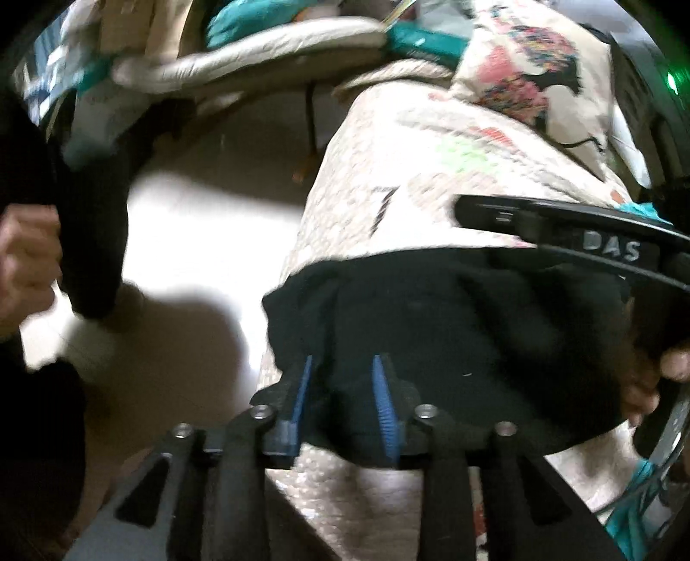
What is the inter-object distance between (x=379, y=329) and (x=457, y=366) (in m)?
0.059

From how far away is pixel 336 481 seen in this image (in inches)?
5.72

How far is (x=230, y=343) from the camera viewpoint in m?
0.528

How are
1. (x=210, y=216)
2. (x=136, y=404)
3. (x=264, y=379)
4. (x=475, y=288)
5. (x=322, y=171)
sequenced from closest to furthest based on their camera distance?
(x=475, y=288)
(x=264, y=379)
(x=322, y=171)
(x=136, y=404)
(x=210, y=216)

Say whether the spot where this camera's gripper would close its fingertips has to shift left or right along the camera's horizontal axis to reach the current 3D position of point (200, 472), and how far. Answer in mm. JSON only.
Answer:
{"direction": "left", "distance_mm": 44}

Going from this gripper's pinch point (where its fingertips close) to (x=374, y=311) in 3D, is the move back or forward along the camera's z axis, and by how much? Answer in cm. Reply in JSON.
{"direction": "forward", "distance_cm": 4.2}

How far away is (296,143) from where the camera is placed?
80.1 centimetres

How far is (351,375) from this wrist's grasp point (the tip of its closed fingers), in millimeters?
32

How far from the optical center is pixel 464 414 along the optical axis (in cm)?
14.8

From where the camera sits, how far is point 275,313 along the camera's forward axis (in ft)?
0.596

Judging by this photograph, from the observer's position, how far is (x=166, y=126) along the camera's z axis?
71.2 cm

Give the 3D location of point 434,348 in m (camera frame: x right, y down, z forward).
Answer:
(0.059, 0.038, 0.165)

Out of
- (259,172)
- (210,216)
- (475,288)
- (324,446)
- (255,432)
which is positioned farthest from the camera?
(259,172)

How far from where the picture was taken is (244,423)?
0.071m

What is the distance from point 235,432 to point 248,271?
571 millimetres

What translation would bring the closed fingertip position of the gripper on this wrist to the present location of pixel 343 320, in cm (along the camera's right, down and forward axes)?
(0.0, -1.6, 4.0)

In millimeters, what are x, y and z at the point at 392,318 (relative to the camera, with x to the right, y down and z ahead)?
(31, 18, 171)

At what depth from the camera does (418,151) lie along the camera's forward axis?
273 millimetres

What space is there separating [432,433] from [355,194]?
0.236 metres

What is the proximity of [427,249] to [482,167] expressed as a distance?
176mm

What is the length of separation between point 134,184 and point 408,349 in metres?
1.068

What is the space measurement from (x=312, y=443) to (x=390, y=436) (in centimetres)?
9.3

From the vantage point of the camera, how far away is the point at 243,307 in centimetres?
56.2

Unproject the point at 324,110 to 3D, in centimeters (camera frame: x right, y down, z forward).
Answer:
(-5.7, -50.8, 62.3)

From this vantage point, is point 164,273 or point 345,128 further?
point 164,273

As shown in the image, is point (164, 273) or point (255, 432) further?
point (164, 273)

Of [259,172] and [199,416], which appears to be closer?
[199,416]
